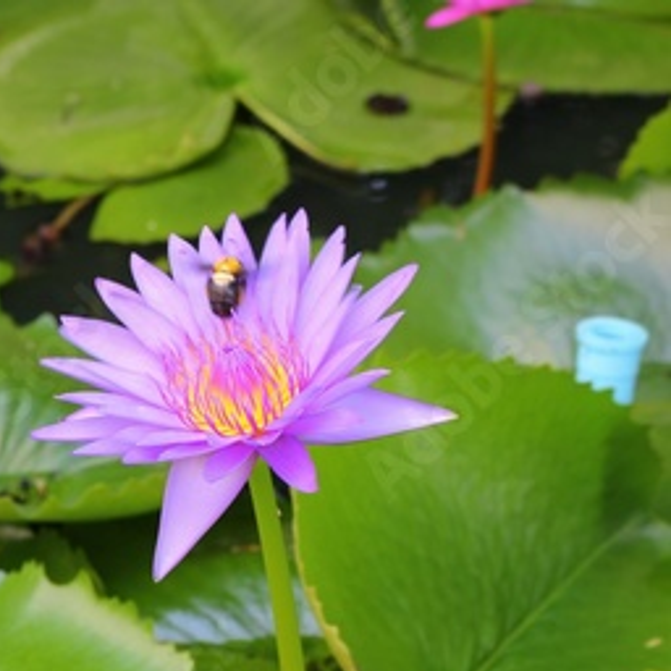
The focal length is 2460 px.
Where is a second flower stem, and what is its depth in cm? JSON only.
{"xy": [486, 108], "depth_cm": 121.8}
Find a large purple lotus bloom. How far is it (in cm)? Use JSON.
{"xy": [234, 370], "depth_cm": 69.4}
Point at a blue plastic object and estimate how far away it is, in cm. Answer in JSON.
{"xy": [609, 355], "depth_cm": 96.8}
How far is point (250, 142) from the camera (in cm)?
132.2
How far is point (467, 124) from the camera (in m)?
1.311
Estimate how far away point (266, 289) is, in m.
0.720
